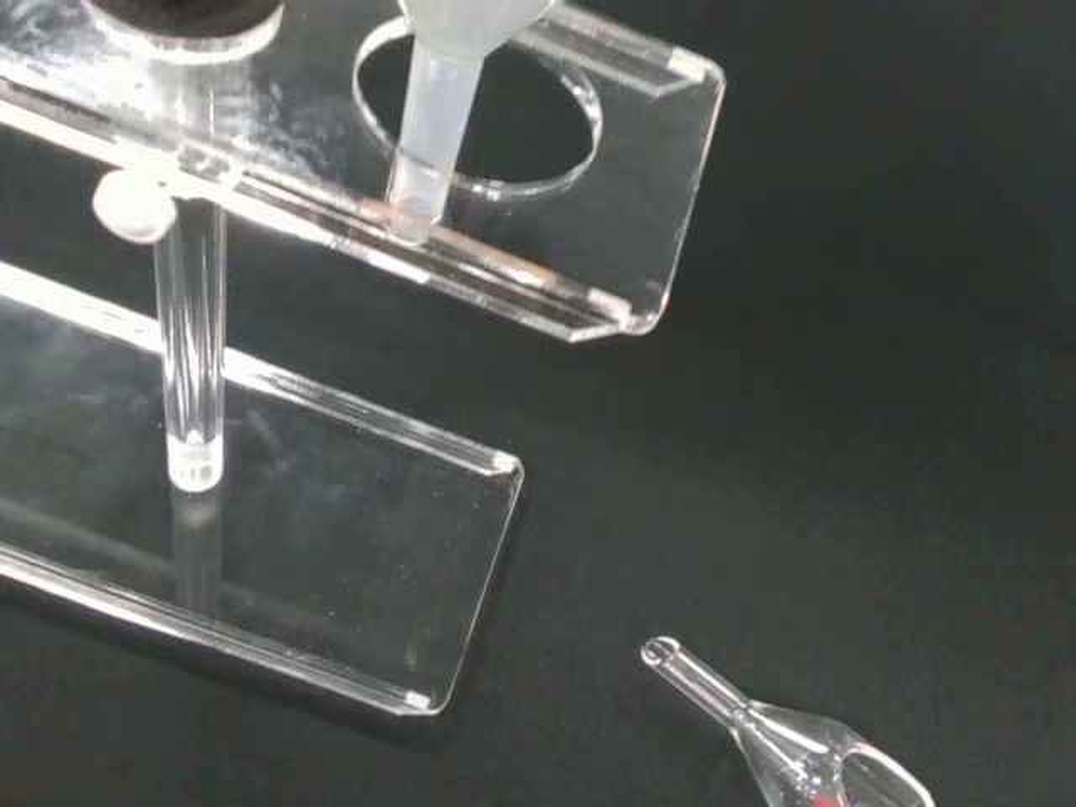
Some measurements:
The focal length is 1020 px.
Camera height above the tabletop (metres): 0.308
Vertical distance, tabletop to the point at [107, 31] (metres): 0.185
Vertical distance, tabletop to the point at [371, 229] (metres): 0.183
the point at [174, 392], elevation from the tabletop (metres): 0.059
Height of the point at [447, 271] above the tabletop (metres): 0.182
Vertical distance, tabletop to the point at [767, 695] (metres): 0.000
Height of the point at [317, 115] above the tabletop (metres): 0.185
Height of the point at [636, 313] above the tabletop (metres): 0.186
